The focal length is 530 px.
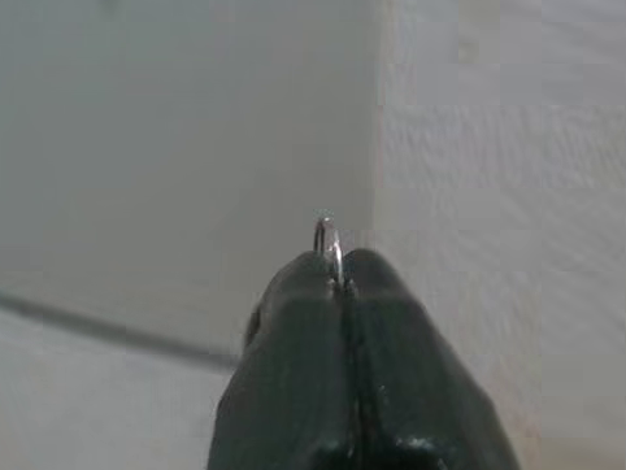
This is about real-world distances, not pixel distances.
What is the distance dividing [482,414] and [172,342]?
141mm

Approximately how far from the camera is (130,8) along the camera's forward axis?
14.6cm

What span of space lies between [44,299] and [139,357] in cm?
4.8

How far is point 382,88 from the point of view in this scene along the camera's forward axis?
5.09 inches

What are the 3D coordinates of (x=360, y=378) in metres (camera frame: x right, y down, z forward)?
(0.006, 0.017, 0.063)

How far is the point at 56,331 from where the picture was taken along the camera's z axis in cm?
21.1

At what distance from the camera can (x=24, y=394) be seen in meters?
0.238

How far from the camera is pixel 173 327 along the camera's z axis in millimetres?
181

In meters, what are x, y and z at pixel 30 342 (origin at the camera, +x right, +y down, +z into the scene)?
(-0.122, 0.046, 0.221)

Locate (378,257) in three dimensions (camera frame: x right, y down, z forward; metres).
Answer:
(0.013, 0.005, 0.107)

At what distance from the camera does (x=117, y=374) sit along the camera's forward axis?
0.672ft

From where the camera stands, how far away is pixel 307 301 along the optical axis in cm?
7.1

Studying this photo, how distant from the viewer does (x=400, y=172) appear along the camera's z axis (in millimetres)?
135

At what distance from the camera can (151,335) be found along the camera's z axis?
188 millimetres
